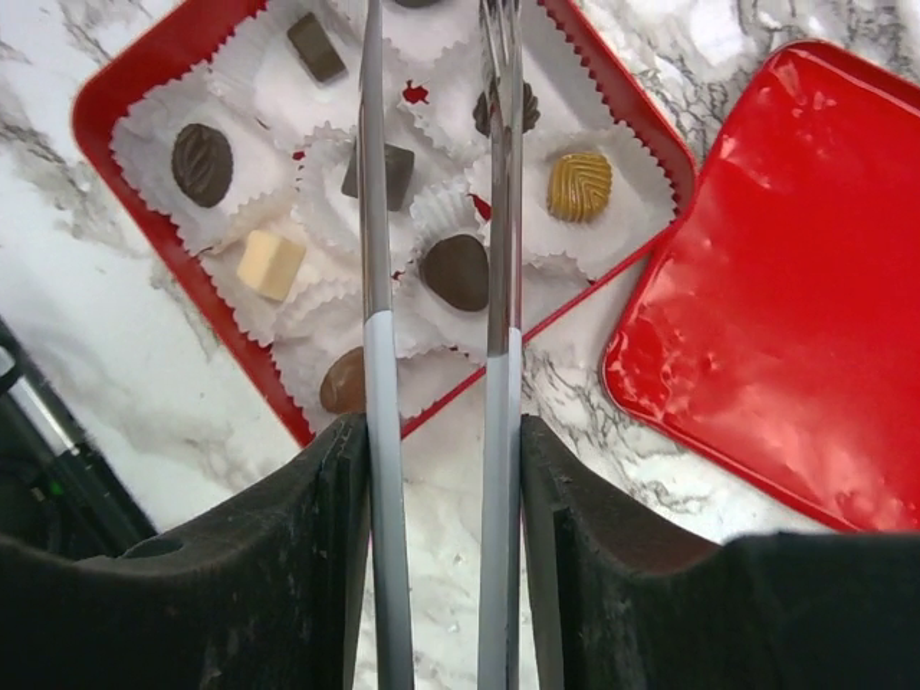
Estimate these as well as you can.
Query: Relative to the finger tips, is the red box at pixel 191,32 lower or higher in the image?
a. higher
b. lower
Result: a. higher
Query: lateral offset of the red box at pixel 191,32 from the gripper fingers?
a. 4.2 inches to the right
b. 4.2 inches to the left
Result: b. 4.2 inches to the left
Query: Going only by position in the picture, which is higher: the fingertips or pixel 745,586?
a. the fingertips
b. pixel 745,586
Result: a. the fingertips
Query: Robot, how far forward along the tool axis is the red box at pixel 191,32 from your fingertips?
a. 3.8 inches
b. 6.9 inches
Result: b. 6.9 inches
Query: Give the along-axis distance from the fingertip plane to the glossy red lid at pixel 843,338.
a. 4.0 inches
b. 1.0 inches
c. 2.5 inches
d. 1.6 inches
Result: a. 4.0 inches
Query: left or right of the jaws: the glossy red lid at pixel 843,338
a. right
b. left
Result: a. right
